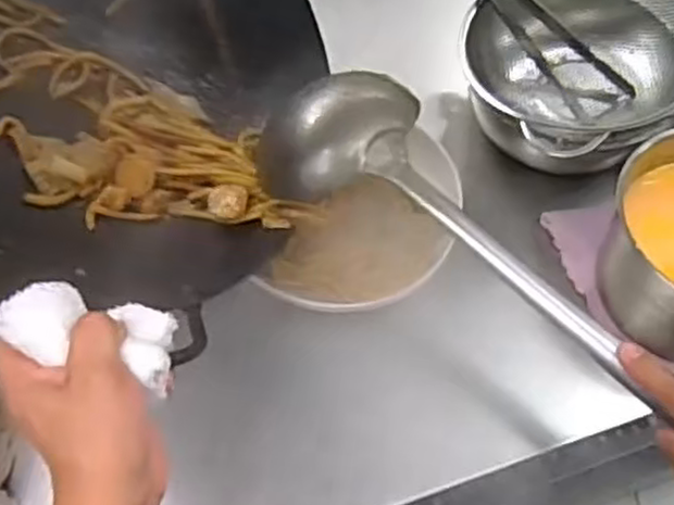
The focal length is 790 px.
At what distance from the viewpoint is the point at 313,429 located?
0.653 metres

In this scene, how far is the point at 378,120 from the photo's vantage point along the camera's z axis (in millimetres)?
608

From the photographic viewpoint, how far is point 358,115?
60.3 centimetres

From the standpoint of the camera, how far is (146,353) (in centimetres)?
44.7

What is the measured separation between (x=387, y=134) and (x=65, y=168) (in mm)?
244

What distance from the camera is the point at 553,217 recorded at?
712 millimetres

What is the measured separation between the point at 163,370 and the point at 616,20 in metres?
0.560

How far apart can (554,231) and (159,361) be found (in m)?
0.406

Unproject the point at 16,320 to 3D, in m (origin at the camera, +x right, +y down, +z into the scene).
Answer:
(-0.178, 0.038, 0.448)

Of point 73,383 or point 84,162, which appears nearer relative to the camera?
point 73,383

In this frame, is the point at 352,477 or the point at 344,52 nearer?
the point at 352,477

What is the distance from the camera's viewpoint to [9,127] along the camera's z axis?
0.596 meters

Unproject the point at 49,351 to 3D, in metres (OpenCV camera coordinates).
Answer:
(-0.159, 0.055, 0.443)

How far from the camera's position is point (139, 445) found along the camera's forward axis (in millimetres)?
423

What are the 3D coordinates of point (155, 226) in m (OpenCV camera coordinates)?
(-0.139, -0.020, 0.615)

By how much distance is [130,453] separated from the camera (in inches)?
16.40

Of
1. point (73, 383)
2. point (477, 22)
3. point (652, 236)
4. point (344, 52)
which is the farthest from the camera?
point (344, 52)

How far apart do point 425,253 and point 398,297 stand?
1.70 inches

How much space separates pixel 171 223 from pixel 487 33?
0.356 m

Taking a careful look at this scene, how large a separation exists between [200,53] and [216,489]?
373mm

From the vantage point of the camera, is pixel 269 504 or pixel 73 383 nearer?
pixel 73 383

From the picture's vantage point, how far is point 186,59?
703 millimetres

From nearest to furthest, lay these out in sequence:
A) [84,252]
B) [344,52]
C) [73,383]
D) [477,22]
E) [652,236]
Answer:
[73,383] < [84,252] < [652,236] < [477,22] < [344,52]
